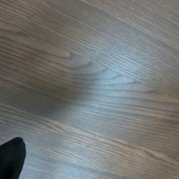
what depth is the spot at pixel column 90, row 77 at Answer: It's about 29.7 centimetres away.
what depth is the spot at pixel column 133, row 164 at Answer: It's about 33.0 centimetres away.
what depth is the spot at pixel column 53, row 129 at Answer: It's about 30.4 centimetres away.
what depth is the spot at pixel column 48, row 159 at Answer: It's about 31.1 centimetres away.
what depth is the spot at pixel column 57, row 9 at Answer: It's about 27.7 centimetres away.
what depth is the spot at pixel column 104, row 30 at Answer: It's about 28.8 centimetres away.
